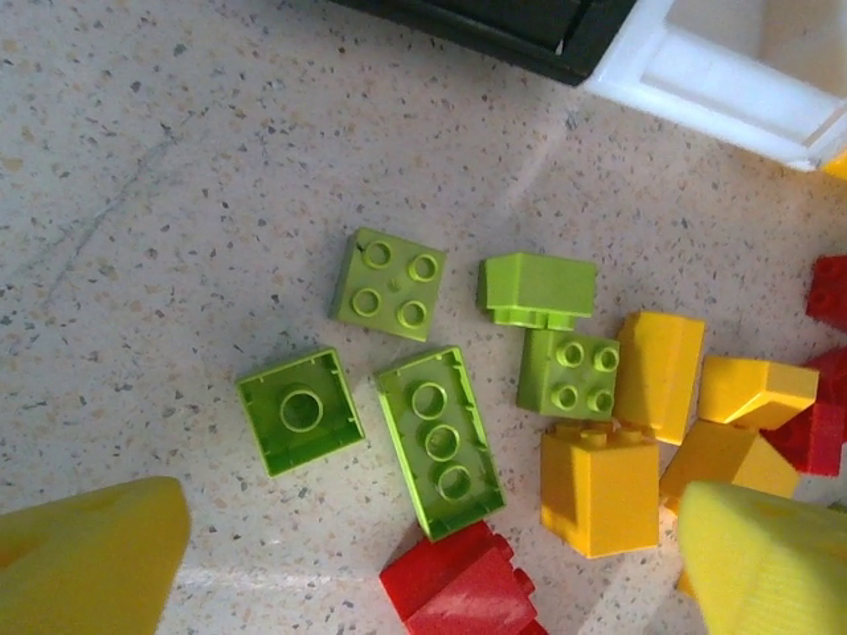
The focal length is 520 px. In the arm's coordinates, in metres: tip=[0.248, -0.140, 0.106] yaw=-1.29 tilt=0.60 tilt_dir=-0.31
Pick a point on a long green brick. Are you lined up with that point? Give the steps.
Long green brick: at (441, 439)
Where the gripper would land if it went straight down: (344, 425)
Gap right in the image: about 0.035 m
Gap up in the image: about -0.007 m
Image right, in the arm's axes = (cos(yaw), sin(yaw)) = (cos(-1.29), sin(-1.29)) = (0.277, -0.961)
Image up, in the arm's axes = (-sin(yaw), cos(yaw)) = (0.961, 0.277)
Move = gap right * image right + gap up * image up = 0.035 * (0.277, -0.961) + (-0.007) * (0.961, 0.277) = (0.003, -0.036) m
Target = tip + move = (0.248, -0.140) + (0.003, -0.036) = (0.251, -0.176) m
Length of the move = sqrt(0.003^2 + (-0.036)^2) = 0.036 m
Lined up (within 0.02 m)? 0.036 >= 0.02, so no
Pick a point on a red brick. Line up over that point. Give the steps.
Red brick: at (463, 589)
Where the gripper would land if it went straight down: (344, 425)
Gap right in the image: about 0.037 m
Gap up in the image: about -0.052 m
Image right, in the arm's axes = (cos(yaw), sin(yaw)) = (cos(-1.29), sin(-1.29)) = (0.277, -0.961)
Image up, in the arm's axes = (-sin(yaw), cos(yaw)) = (0.961, 0.277)
Move = gap right * image right + gap up * image up = 0.037 * (0.277, -0.961) + (-0.052) * (0.961, 0.277) = (-0.040, -0.050) m
Target = tip + move = (0.248, -0.140) + (-0.040, -0.050) = (0.208, -0.190) m
Length of the move = sqrt((-0.040)^2 + (-0.050)^2) = 0.064 m
Already lined up (within 0.02 m)? 0.064 >= 0.02, so no
